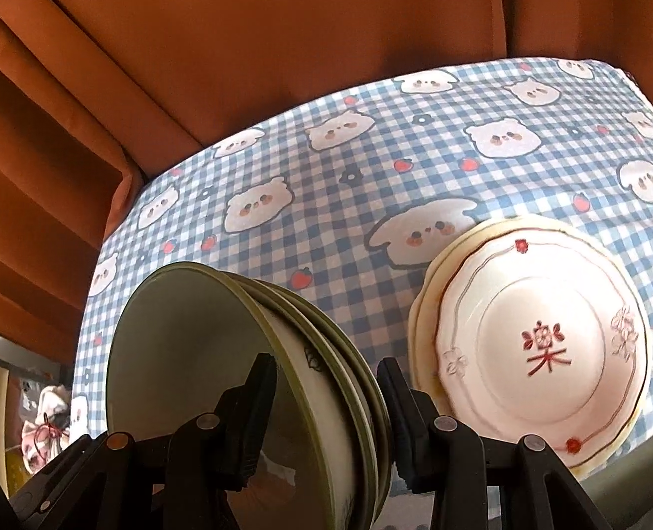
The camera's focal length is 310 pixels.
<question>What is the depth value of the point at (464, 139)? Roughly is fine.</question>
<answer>The depth is 34 centimetres.</answer>
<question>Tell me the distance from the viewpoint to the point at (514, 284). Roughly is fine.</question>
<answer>Estimated at 20 centimetres.</answer>
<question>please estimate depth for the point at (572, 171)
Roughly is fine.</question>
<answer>27 centimetres from the camera.</answer>
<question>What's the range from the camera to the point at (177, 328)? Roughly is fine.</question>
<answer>Its depth is about 12 centimetres.</answer>
